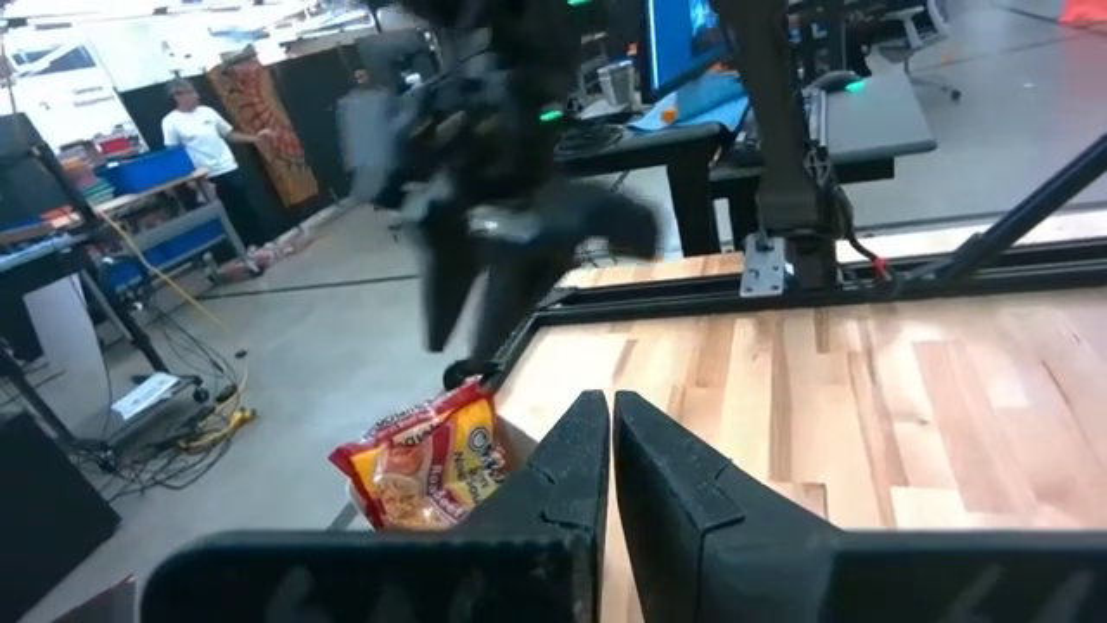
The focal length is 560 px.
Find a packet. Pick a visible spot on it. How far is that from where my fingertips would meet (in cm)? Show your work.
Where the fingertips would meet: at (610, 414), depth: about 11.0 cm
Packet: at (424, 466), depth: about 43.5 cm
Ahead = object depth - fingertip depth = 43.5 - 11.0 = 32.5 cm
Right of the fingertips: about -11.4 cm
Down from the fingertips: about 9.7 cm
Distance = sqrt(ahead^2 + right^2 + down^2) = sqrt(32.5^2 + (-11.4)^2 + 9.7^2) = 35.8 cm
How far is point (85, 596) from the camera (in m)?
1.92
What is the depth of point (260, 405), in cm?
287.2
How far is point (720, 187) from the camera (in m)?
1.05
